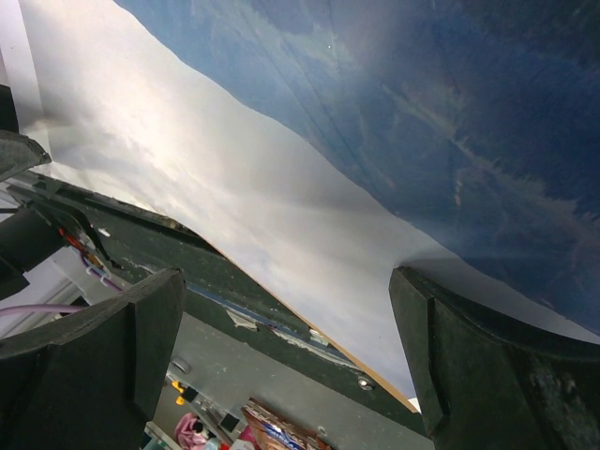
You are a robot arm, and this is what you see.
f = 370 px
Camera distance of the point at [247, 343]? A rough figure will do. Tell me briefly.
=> Its depth is about 339mm.
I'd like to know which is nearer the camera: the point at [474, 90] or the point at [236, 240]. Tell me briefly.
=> The point at [474, 90] is nearer.
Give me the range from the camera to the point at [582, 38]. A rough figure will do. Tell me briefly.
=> 73mm from the camera.
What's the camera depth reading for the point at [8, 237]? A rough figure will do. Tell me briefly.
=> It's about 405mm away.
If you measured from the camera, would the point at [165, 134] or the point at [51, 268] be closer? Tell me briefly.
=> The point at [165, 134].
